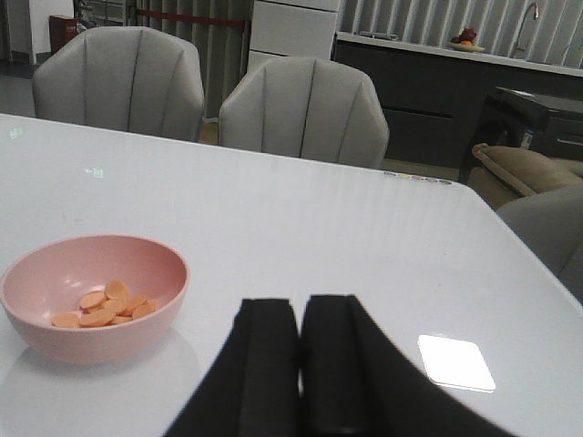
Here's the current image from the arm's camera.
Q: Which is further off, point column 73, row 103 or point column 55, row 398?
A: point column 73, row 103
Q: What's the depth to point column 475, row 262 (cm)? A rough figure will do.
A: 59
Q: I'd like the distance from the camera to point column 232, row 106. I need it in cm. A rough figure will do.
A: 122
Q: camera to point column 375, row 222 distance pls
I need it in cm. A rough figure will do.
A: 66
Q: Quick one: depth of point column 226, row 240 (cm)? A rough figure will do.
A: 55
